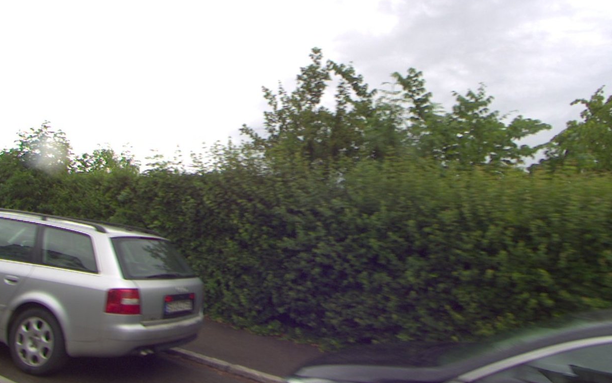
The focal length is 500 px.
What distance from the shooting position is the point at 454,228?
20.8 ft

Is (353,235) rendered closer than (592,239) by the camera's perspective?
No

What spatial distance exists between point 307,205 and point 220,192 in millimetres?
1772

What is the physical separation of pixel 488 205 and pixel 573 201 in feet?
3.02

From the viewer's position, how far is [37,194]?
10.7 meters

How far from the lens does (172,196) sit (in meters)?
8.94

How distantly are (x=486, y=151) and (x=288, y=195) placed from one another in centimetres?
412

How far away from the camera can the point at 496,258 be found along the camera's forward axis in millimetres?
6026

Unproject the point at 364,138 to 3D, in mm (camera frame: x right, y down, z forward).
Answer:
(1055, -896, 9142)

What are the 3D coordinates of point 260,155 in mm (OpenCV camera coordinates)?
(-796, -592, 8736)

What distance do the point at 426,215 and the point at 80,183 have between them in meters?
7.30

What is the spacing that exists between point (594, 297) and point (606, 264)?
400 mm

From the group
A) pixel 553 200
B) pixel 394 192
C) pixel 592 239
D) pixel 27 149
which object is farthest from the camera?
pixel 27 149

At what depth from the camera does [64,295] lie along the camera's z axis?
4469mm

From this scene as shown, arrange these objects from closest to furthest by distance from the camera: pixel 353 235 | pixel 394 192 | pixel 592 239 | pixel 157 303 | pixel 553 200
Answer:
pixel 157 303
pixel 592 239
pixel 553 200
pixel 353 235
pixel 394 192

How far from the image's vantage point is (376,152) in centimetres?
970

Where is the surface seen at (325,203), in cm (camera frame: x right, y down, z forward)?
(27, 17, 696)

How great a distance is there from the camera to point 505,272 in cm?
584

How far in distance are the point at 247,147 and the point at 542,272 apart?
15.9 feet

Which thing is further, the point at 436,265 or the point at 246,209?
the point at 246,209

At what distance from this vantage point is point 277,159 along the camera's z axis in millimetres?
8199

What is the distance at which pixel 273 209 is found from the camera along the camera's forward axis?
761 centimetres

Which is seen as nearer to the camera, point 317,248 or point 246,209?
point 317,248
